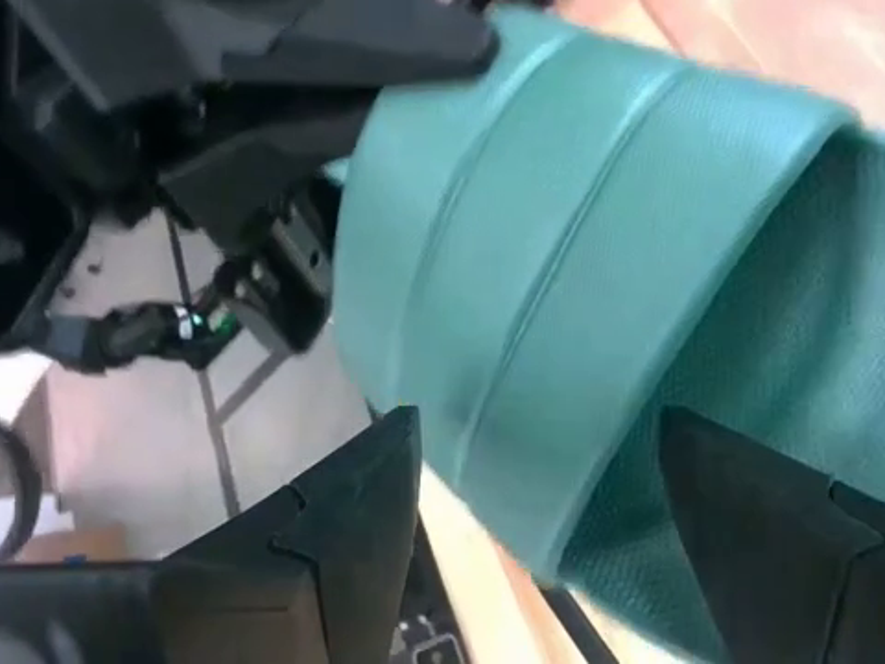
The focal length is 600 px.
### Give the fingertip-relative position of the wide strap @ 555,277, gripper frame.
Left: 0.1 centimeters, then up: 2.9 centimeters, then back: 0.1 centimeters

